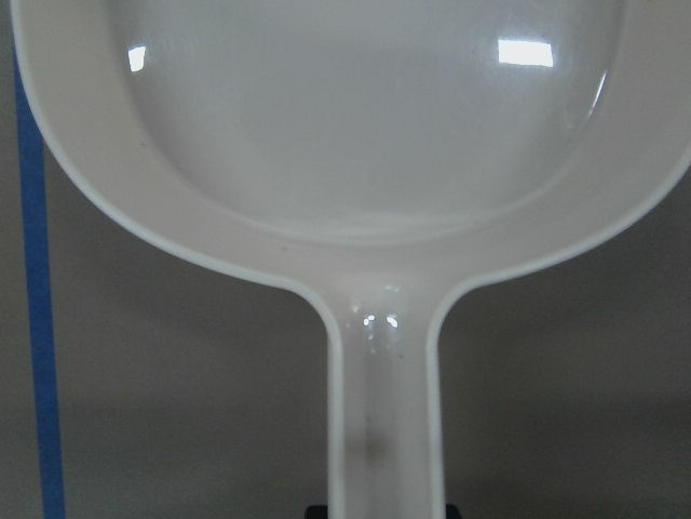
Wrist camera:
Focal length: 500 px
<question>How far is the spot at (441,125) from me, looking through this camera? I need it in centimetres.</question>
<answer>20.1</answer>
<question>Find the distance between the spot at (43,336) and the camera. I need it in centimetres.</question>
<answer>21.7</answer>
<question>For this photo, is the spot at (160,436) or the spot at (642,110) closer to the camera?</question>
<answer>spot at (642,110)</answer>
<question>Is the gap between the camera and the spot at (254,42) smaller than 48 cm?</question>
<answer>Yes.</answer>
